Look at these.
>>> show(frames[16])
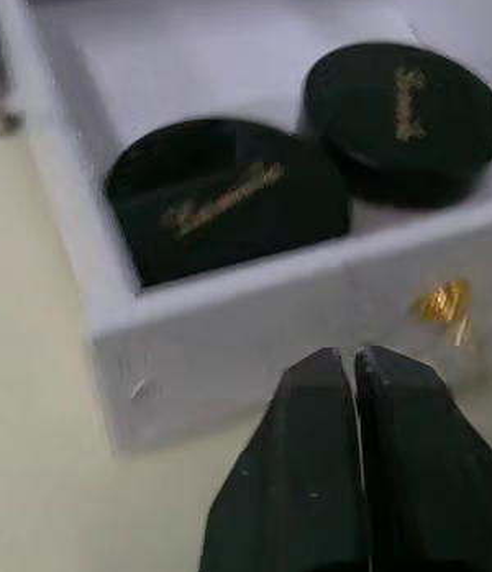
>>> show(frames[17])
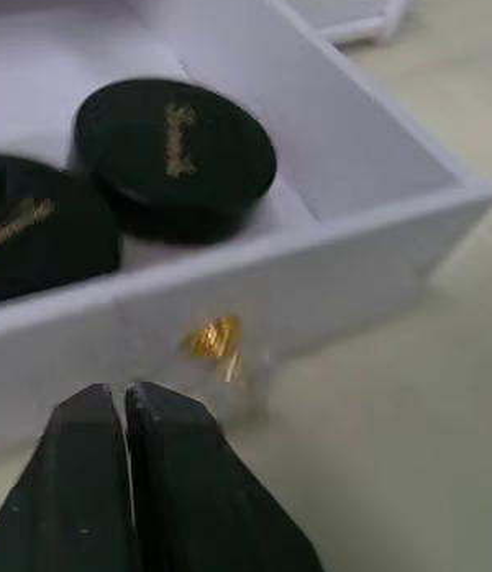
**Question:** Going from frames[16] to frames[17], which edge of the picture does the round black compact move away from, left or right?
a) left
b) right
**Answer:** b)

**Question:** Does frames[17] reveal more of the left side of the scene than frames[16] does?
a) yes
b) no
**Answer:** b)

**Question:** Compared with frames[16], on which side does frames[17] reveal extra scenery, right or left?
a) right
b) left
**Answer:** a)

